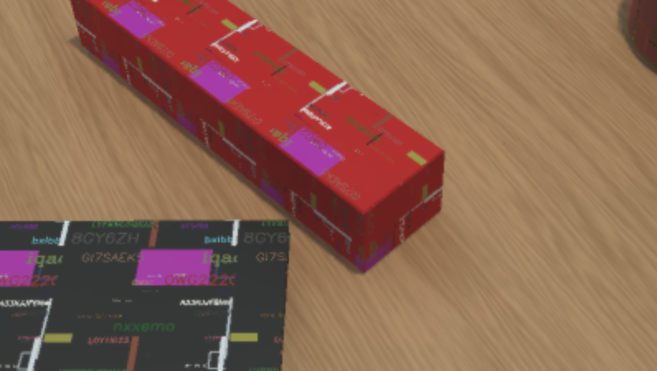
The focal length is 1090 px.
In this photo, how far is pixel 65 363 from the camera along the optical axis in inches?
16.06

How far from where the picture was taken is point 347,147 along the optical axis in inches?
17.09

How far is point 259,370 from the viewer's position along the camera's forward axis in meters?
0.403

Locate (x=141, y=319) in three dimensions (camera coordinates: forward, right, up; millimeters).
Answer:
(419, -70, -50)

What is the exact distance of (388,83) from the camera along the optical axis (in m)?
0.513

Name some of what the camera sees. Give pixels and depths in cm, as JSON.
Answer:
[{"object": "box", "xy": [261, 104], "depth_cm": 45.1}]

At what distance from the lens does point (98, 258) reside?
1.440 feet

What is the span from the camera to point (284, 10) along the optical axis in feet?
1.802

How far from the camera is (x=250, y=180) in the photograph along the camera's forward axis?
1.555ft

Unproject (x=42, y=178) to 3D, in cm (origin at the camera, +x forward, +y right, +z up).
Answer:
(48.0, -12.3, 0.3)

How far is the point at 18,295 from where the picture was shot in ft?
1.405
